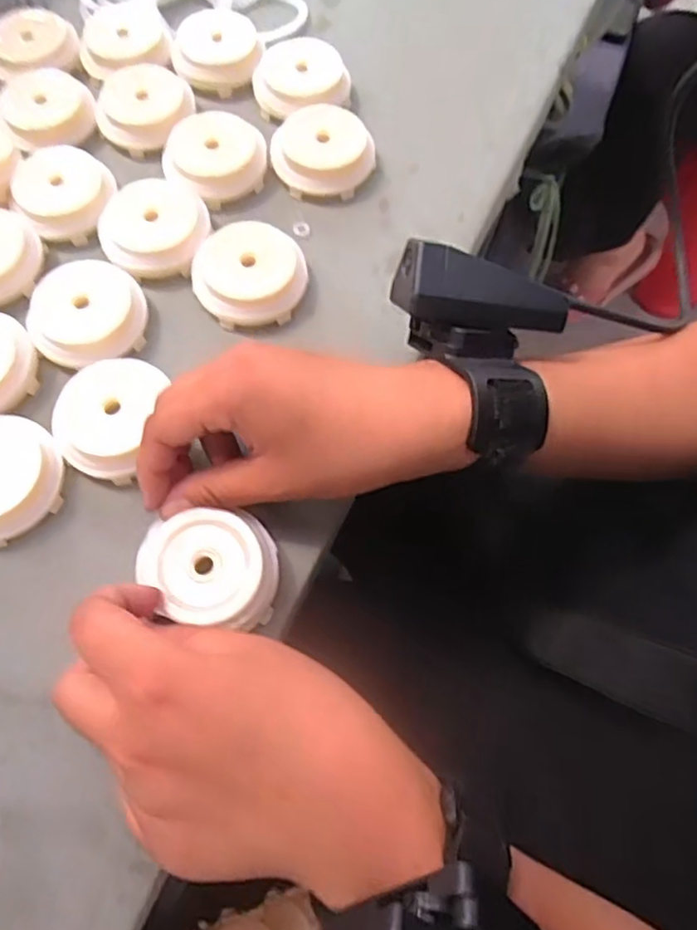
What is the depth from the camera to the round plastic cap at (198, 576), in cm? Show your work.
Edge pixels: (134, 570), (279, 569)
True size across the view ≈ 6.1 cm
Apparent size = √((279 - 134)² + (570 - 569)²) = 145 px
Focal length ≈ 650 px
Distance = focal length × true size / apparent size = 650 × 6.1 / 145 = 27.3 cm
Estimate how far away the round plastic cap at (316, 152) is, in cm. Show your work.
Edge pixels: (269, 152), (375, 152)
True size across the view ≈ 6.1 cm
Apparent size = 375 - 269 = 106 px
Distance = focal length × true size / apparent size = 650 × 6.1 / 106 = 37.4 cm
